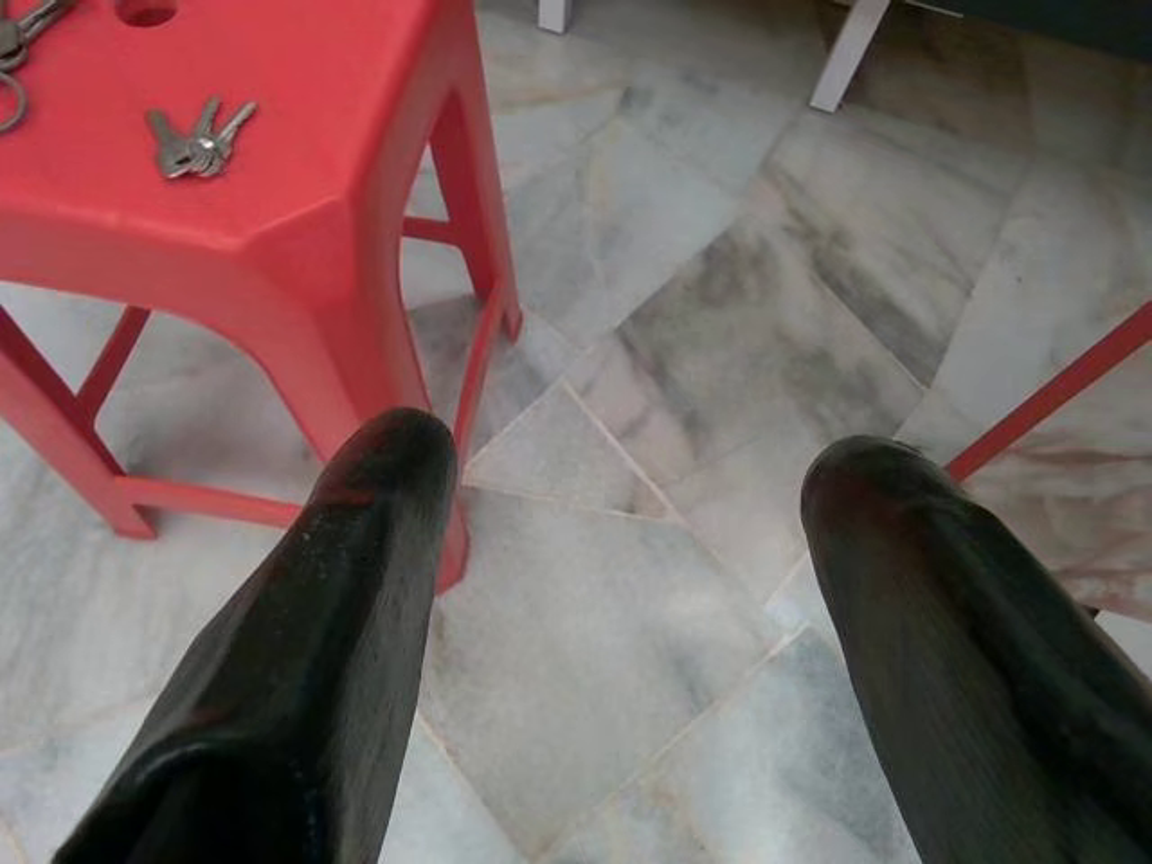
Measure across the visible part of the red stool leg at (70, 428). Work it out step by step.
True size ≈ 4.7 cm
Opposite edges: (40, 454), (88, 414)
Apparent size = √((88 − 40)² + (454 − 414)²) = 62 px
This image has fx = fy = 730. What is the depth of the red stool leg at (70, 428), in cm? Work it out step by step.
Distance = focal length × true size ÷ apparent size = 730 × 4.7 ÷ 62 = 55.3 cm
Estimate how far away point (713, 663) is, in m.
0.679
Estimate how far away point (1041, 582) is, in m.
0.065
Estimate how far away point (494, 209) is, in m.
0.623
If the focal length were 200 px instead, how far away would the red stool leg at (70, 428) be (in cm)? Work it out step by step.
Distance = focal length × true size ÷ apparent size = 200 × 4.7 ÷ 62 = 15.2 cm
